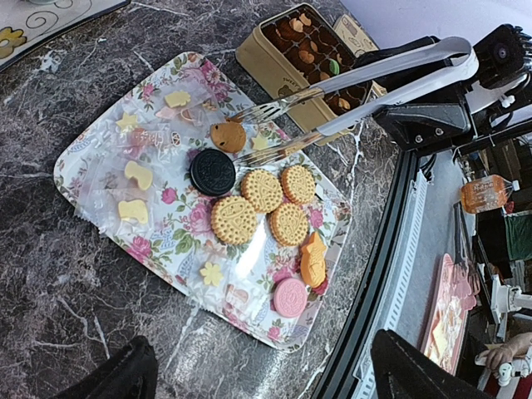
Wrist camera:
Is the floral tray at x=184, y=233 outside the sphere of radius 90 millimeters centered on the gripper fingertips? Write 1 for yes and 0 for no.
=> 1
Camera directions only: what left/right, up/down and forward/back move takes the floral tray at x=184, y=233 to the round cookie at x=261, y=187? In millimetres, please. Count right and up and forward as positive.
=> 70, 43, 47
